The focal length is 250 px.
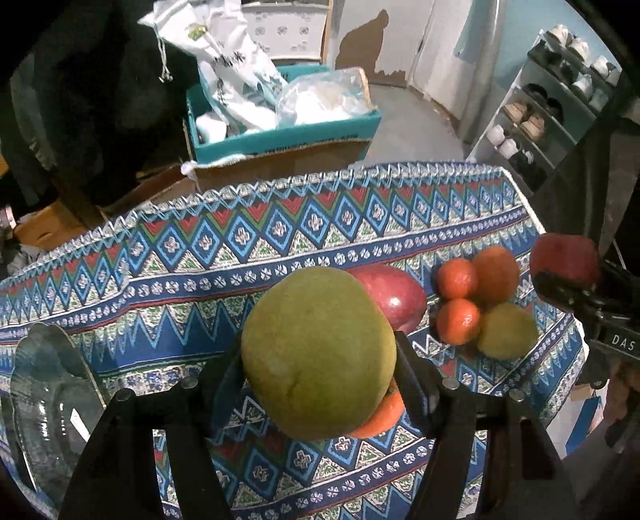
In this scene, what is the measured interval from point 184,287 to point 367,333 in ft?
0.554

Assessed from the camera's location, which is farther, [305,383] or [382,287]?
[382,287]

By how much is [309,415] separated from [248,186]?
0.730ft

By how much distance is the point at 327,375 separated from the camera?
0.245 ft

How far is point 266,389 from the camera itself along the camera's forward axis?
78mm

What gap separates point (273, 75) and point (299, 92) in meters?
0.123

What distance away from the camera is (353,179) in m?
0.253

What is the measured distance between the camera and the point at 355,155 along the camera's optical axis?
472mm

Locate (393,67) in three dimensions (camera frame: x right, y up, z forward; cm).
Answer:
(50.9, 136.9, 118.6)

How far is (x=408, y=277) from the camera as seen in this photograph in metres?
0.176

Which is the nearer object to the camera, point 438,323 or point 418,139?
point 438,323

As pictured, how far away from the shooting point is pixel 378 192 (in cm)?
26.0

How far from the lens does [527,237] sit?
29.2 cm

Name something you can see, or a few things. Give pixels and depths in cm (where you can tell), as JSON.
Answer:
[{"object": "glass bowl", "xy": [48, 392]}, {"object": "green-yellow apple", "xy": [317, 352], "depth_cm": 7.7}]

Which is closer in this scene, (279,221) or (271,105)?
(279,221)

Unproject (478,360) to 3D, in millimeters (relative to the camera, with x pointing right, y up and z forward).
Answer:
(176, -99, 215)

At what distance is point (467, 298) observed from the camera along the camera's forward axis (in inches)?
8.49

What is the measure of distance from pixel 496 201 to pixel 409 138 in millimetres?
869
